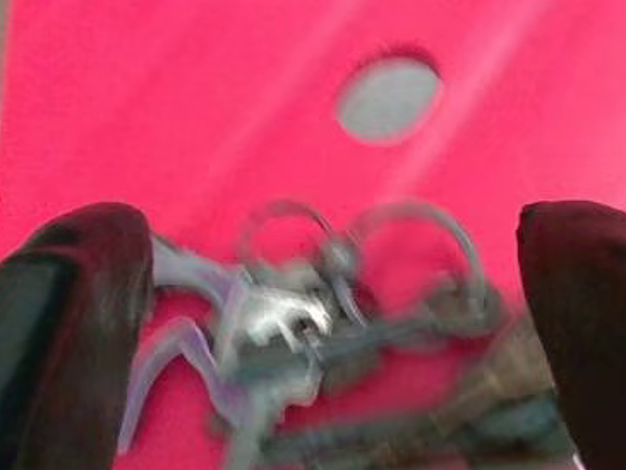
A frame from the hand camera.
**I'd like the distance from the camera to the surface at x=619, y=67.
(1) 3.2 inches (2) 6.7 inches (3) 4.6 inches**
(2) 6.7 inches

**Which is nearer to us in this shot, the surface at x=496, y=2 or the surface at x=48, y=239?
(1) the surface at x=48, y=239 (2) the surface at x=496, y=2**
(1) the surface at x=48, y=239

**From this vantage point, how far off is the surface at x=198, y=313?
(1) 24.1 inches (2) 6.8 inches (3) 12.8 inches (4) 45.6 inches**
(2) 6.8 inches

